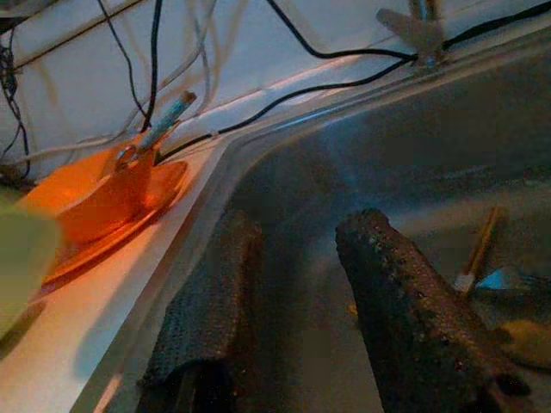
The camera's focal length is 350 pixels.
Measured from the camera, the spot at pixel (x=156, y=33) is 44.1 cm away.
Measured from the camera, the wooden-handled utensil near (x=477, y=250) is 36.4 cm away.
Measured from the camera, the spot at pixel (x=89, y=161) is 45.1 cm away.
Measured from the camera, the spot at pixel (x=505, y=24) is 40.4 cm away.
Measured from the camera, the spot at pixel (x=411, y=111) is 38.5 cm away.
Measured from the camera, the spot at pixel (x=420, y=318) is 6.2 cm away.
